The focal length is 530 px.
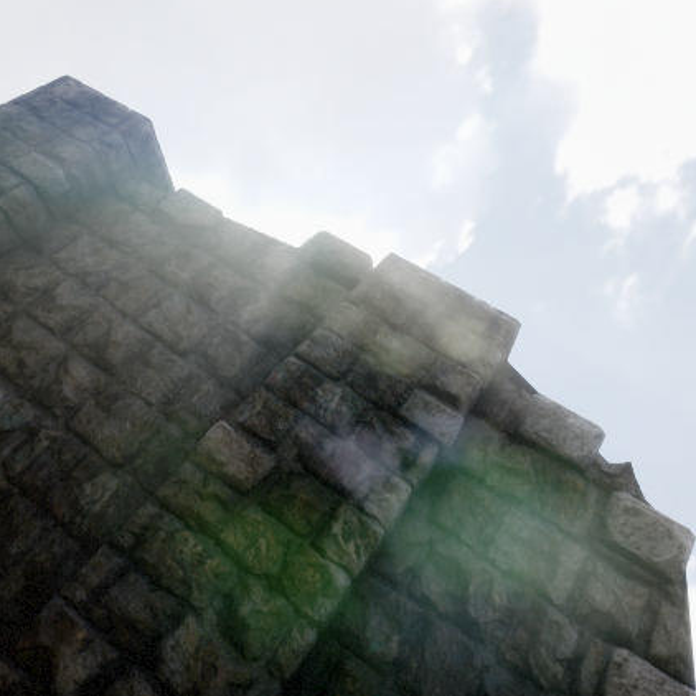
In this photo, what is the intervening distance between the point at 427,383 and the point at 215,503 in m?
1.62

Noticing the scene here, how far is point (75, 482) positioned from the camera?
12.6ft

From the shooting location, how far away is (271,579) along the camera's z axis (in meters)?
3.00

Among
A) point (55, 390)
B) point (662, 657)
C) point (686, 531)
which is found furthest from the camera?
point (55, 390)

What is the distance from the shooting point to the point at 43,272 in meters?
5.09

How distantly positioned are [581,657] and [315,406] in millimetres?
2352

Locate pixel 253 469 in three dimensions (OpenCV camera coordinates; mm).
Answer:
(-584, 779, 3401)

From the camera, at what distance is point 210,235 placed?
537cm

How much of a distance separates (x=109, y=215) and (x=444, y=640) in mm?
4848

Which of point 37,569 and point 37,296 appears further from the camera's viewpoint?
point 37,296

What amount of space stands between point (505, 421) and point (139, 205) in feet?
13.5

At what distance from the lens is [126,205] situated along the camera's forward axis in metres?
5.64

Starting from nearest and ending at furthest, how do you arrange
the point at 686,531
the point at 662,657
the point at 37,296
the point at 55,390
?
the point at 662,657
the point at 686,531
the point at 55,390
the point at 37,296

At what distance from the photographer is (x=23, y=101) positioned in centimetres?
601

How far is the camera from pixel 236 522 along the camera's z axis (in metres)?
3.21

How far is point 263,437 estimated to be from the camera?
11.7ft

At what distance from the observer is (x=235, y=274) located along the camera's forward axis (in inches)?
198

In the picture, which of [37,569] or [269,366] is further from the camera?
[269,366]

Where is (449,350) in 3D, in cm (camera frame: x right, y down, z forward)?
(78, 3, 395)

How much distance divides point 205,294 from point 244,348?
0.73 metres

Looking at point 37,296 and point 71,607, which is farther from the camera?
point 37,296

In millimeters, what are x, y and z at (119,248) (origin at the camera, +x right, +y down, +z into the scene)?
(-2050, -886, 5267)

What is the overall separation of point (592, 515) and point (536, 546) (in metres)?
0.50
